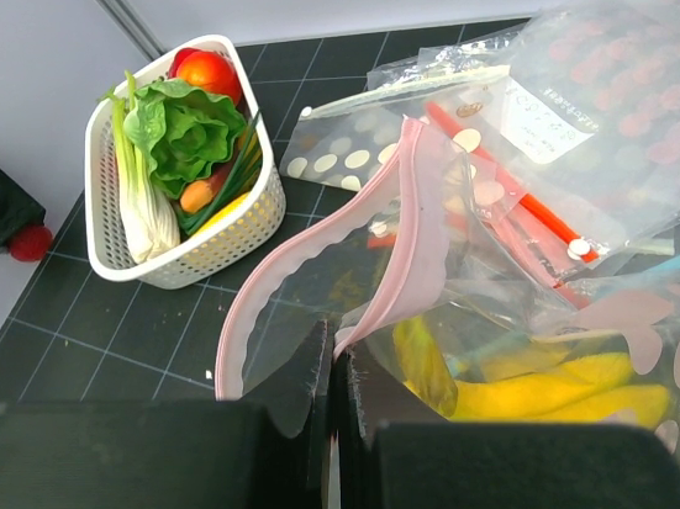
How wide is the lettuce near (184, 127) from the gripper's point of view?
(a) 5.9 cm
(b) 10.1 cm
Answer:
(b)
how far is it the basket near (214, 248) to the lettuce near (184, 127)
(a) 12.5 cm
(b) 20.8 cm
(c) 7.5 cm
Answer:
(a)
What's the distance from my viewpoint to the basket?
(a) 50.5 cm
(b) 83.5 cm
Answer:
(a)
